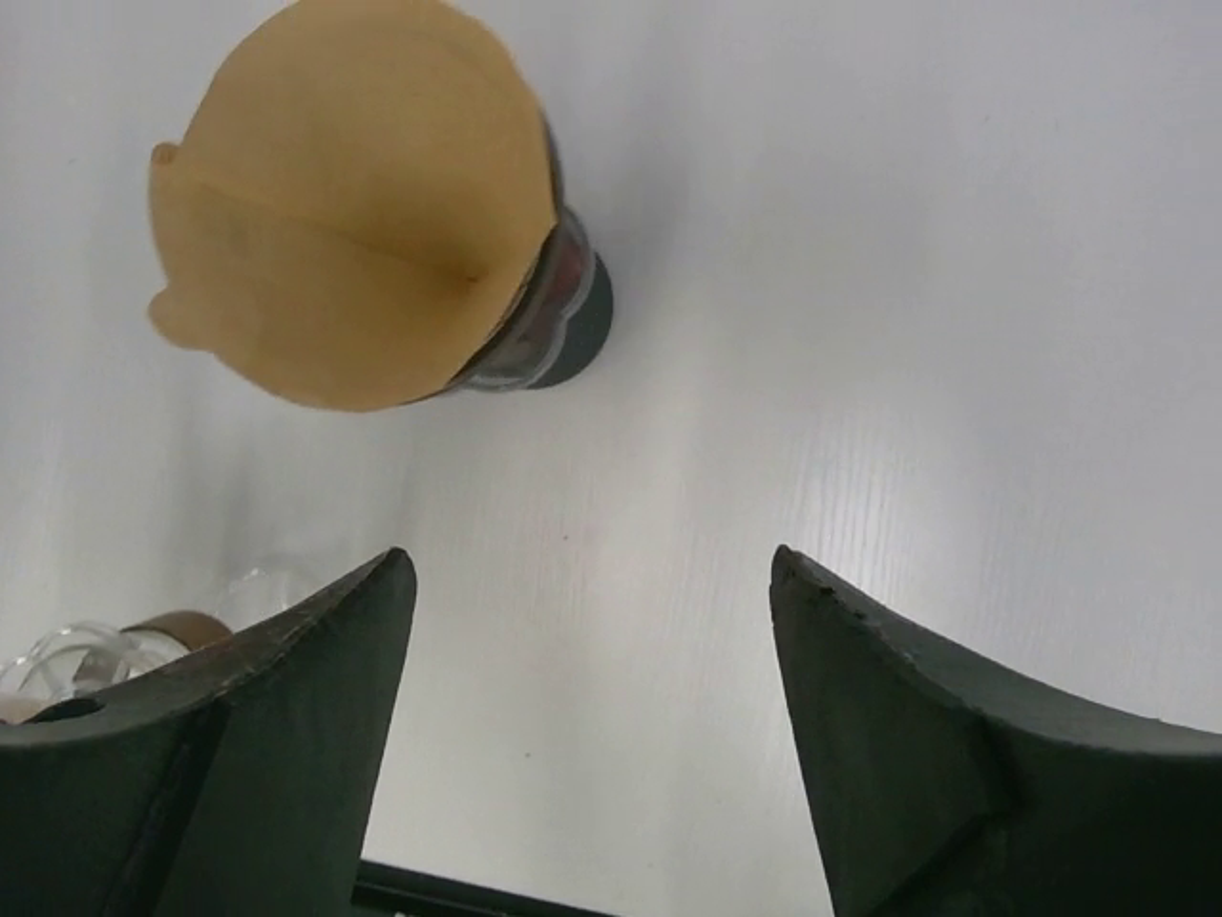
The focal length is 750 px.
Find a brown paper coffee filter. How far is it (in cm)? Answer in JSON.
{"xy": [354, 209], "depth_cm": 22.7}
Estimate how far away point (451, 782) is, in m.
0.430
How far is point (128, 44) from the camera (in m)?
0.426
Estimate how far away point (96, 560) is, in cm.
44.9
